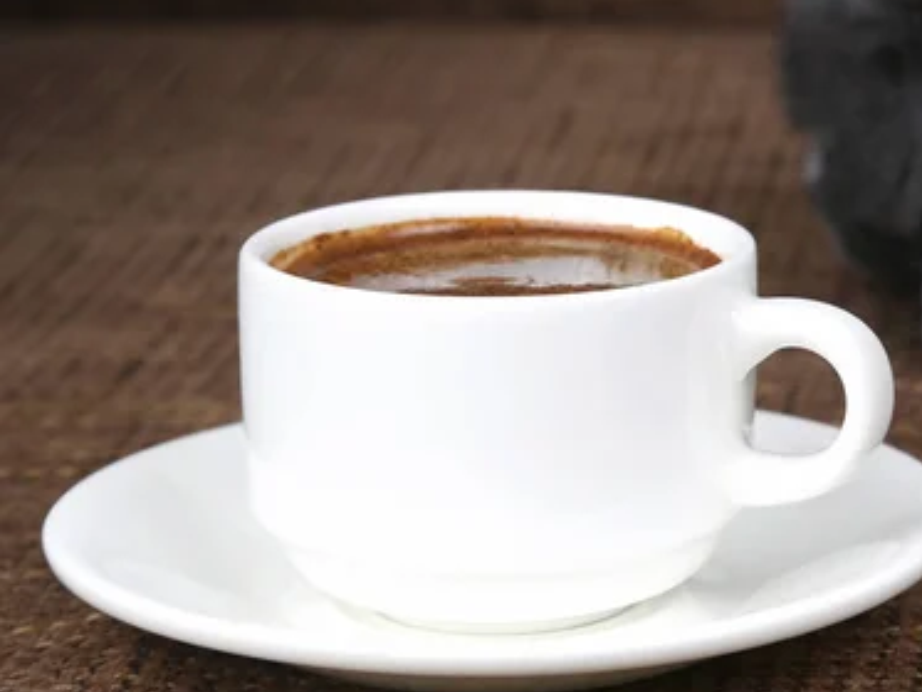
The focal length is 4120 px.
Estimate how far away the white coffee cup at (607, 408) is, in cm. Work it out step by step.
Edges: (240, 400), (895, 400)
Physical size ≈ 9.9 cm
Apparent size = 895 − 240 = 655 px
Depth = focal length × physical size / apparent size = 4120 × 9.9 / 655 = 62.3 cm
